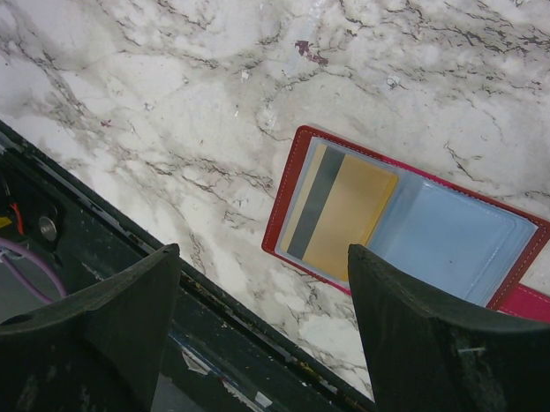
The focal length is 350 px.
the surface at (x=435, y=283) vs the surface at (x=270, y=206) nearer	surface at (x=435, y=283)
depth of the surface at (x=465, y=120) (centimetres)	19.3
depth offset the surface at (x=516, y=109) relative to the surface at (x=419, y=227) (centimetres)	-3.0
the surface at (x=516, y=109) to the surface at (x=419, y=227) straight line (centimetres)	8.1
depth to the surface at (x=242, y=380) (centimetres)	33.9
